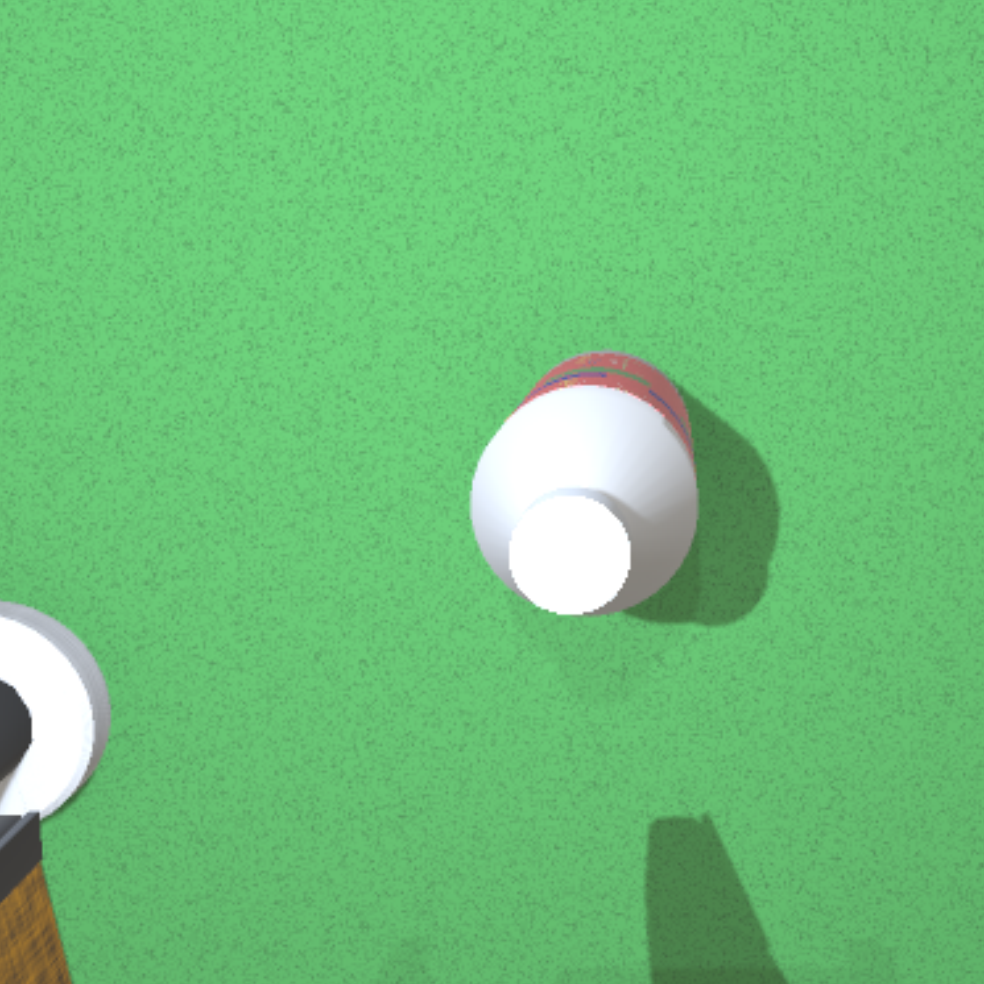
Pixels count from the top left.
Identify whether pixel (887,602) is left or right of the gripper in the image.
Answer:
right
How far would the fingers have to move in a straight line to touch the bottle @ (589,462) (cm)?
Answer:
23.0 centimetres
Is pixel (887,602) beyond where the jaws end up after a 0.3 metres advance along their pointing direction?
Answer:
yes
